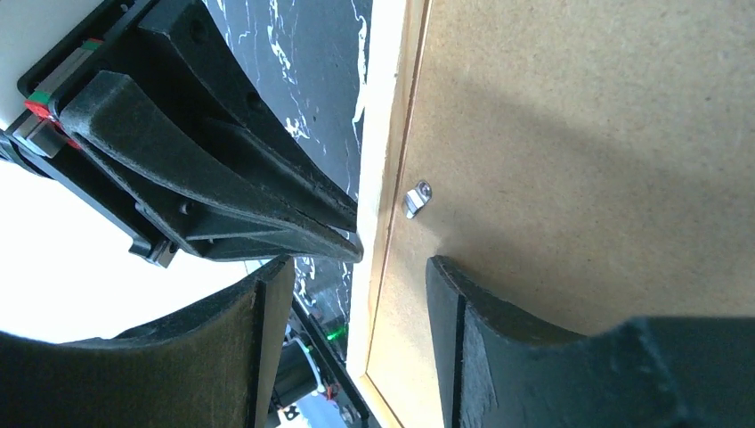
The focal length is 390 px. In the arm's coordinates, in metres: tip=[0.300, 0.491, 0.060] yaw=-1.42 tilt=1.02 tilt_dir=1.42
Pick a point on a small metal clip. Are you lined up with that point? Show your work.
Small metal clip: at (416, 198)
Going straight down, the gripper lands at: (412, 240)
Error right in the picture ≈ 0.001 m
Error up in the picture ≈ 0.023 m
Picture right, in the arm's axes = (cos(yaw), sin(yaw)) = (cos(-1.42), sin(-1.42)) = (0.150, -0.989)
Picture up, in the arm's axes = (-sin(yaw), cos(yaw)) = (0.989, 0.150)
Move = error right × picture right + error up × picture up = 0.001 × (0.150, -0.989) + 0.023 × (0.989, 0.150) = (0.023, 0.002) m
Target = tip + move = (0.300, 0.491) + (0.023, 0.002) = (0.323, 0.493) m
Length of the move = √(0.023² + 0.002²) = 0.023 m
Lined up (within 0.02 m)? 0.023 ≥ 0.02, so no
